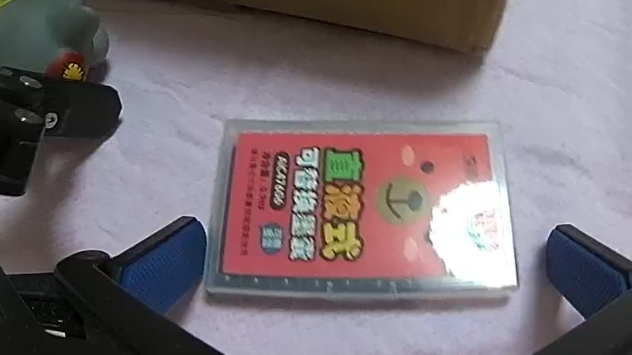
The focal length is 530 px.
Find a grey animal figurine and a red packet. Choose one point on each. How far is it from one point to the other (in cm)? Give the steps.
Grey animal figurine: pixel (13, 26), depth ≈ 13.8 cm
Red packet: pixel (318, 207), depth ≈ 14.7 cm
Difference in the image plane ≈ 11.5 cm
Depth difference = 14.7 − 13.8 = 0.9 cm
Total distance = √(difference in the image plane² + depth difference²) = √(11.5² + 0.9²) = 11.5 cm
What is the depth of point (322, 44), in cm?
19.1
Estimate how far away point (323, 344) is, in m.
0.14
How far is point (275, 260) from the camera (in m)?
0.14
